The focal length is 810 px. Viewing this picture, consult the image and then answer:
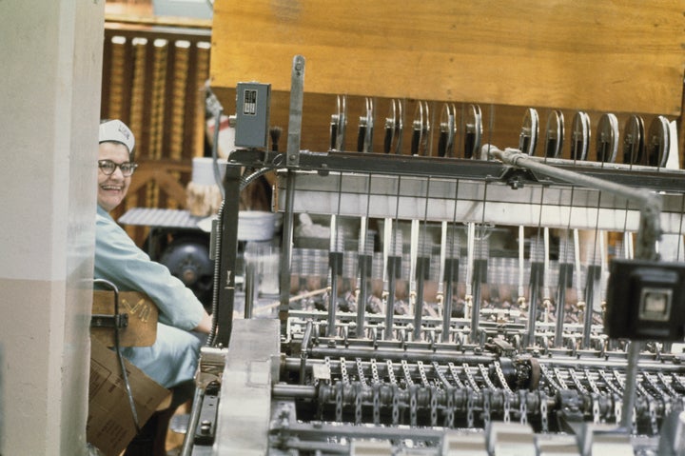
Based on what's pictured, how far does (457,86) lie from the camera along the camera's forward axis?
10.4 ft

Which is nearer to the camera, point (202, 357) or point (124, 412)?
point (202, 357)

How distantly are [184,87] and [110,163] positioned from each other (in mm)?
3561

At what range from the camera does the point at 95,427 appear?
311 cm

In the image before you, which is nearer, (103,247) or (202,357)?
(202,357)

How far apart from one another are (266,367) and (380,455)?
0.48 metres

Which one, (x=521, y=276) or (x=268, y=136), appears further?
(x=521, y=276)

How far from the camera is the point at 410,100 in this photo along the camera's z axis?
319cm

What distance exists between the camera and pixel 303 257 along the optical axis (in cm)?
321

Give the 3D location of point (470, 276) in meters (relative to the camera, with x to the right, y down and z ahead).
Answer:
(0.48, 0.18, 3.02)

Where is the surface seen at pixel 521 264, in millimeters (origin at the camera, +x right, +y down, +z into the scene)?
(703, 142, 3168)

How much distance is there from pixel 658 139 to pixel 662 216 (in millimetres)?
280

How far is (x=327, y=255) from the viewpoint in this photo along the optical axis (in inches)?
127

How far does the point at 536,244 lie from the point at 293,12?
126 centimetres

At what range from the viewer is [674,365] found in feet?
8.54

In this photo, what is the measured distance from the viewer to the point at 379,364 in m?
2.46

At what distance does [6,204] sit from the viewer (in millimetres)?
2268

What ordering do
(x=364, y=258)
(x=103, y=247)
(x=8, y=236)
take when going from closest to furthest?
(x=8, y=236) → (x=364, y=258) → (x=103, y=247)

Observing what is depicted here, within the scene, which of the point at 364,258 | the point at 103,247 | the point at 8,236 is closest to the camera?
the point at 8,236

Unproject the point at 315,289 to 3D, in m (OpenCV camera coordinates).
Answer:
(-0.11, 0.25, 3.33)

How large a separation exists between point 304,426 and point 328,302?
0.92m

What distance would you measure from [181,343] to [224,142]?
3.48m

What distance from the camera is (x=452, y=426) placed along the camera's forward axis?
217cm
